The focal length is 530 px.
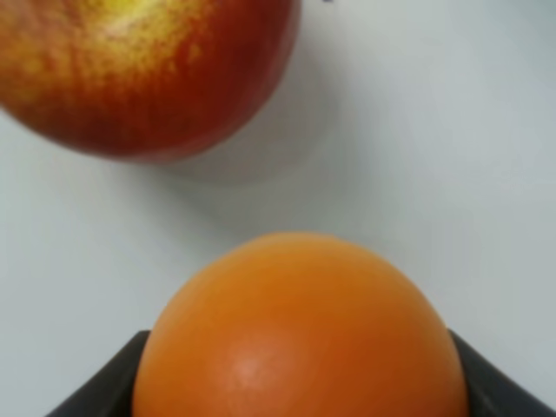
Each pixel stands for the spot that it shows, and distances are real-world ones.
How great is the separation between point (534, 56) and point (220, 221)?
125mm

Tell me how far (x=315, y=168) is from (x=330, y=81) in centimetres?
3.1

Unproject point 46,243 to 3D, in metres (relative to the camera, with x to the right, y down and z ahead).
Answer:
(-0.084, 0.012, 0.191)

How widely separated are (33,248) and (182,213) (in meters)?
0.055

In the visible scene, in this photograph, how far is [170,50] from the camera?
0.333ft

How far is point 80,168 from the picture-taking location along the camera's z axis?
185mm

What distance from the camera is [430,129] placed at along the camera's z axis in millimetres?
191

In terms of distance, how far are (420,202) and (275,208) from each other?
0.054 m

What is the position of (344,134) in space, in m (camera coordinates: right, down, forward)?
(0.023, -0.027, 0.189)

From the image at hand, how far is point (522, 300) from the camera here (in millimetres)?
210

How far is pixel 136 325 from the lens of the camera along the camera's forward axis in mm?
202

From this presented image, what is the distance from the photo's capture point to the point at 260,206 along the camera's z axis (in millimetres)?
193

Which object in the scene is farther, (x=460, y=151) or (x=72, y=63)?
(x=460, y=151)

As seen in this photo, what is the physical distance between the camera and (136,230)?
19.2 cm

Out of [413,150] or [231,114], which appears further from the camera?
[413,150]

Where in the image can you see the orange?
[300,340]

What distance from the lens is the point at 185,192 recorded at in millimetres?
190
